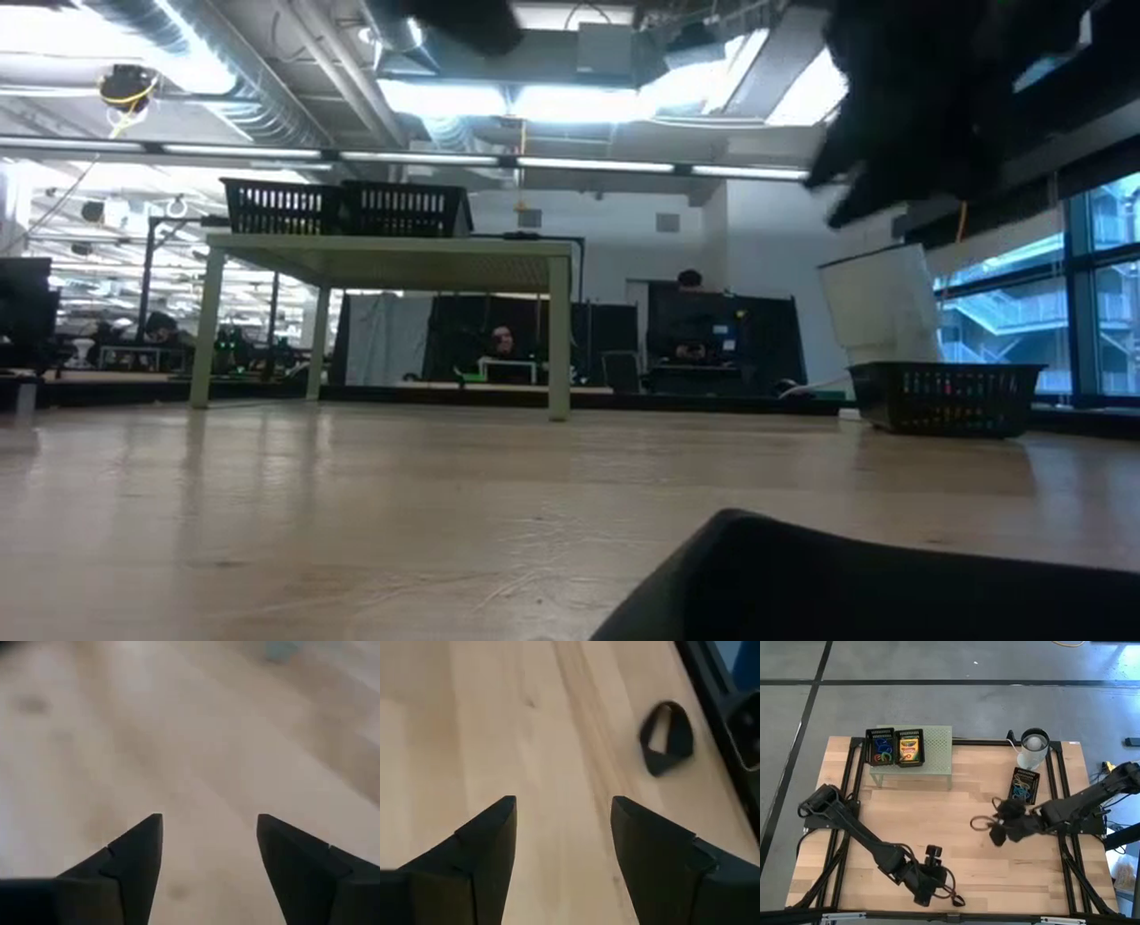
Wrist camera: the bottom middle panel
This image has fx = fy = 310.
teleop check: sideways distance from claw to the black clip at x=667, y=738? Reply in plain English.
Lining my fingers up with the black clip at x=667, y=738 takes a sideways move of 8.7 cm right.

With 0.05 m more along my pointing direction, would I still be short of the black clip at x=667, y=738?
yes

